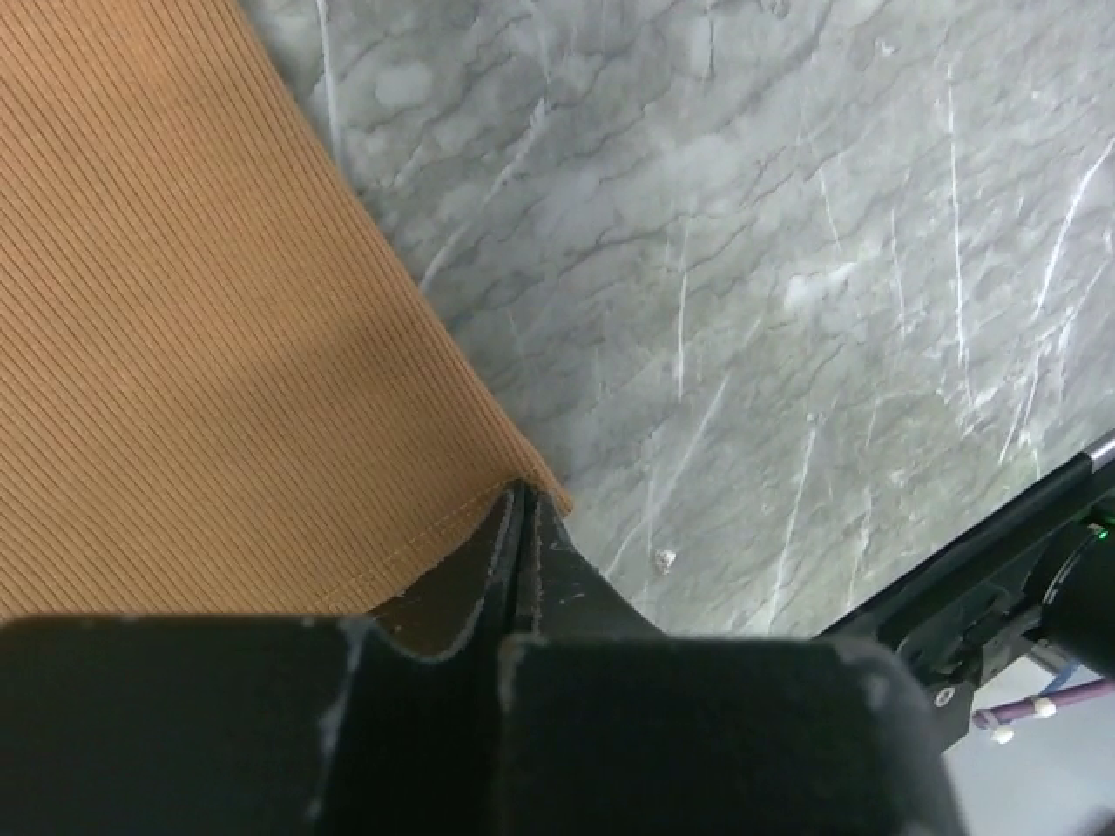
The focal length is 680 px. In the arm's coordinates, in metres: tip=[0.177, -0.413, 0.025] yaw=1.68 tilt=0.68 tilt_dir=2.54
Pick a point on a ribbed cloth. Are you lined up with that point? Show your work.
Ribbed cloth: pixel (250, 425)
Spot straight below the gripper: (509, 484)
Offset right in the image: about -0.053 m
Offset up in the image: about 0.024 m
Image right, in the arm's axes = (cos(yaw), sin(yaw)) = (cos(1.68), sin(1.68)) = (-0.109, 0.994)
Image up, in the arm's axes = (-sin(yaw), cos(yaw)) = (-0.994, -0.109)
Move = offset right * image right + offset up * image up = -0.053 * (-0.109, 0.994) + 0.024 * (-0.994, -0.109) = (-0.018, -0.055) m
New position = tip + move = (0.177, -0.413) + (-0.018, -0.055) = (0.159, -0.468) m
Distance to move = sqrt((-0.018)^2 + (-0.055)^2) = 0.058 m
Lined up (within 0.02 m)? 0.058 >= 0.02, so no
